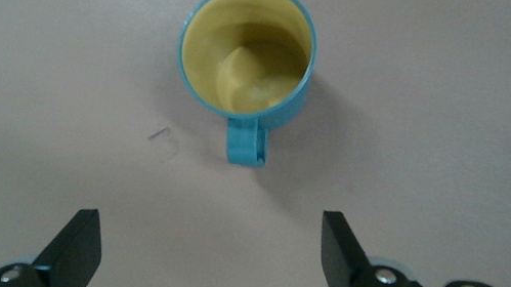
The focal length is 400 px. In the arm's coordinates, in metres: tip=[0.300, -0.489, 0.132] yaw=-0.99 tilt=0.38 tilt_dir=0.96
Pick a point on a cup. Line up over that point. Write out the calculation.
Cup: at (247, 45)
Going straight down, the gripper lands at: (250, 215)
Error right in the image ≈ 0.002 m
Error up in the image ≈ 0.134 m
Image right, in the arm's axes = (cos(yaw), sin(yaw)) = (cos(-0.99), sin(-0.99)) = (0.549, -0.836)
Image up, in the arm's axes = (-sin(yaw), cos(yaw)) = (0.836, 0.549)
Move = error right · image right + error up · image up = 0.002 · (0.549, -0.836) + 0.134 · (0.836, 0.549) = (0.113, 0.072) m
Goal = tip + move = (0.300, -0.489) + (0.113, 0.072) = (0.413, -0.417) m
Length of the move = √(0.113² + 0.072²) = 0.134 m
Lined up already (within 0.02 m)? 0.134 ≥ 0.02, so no
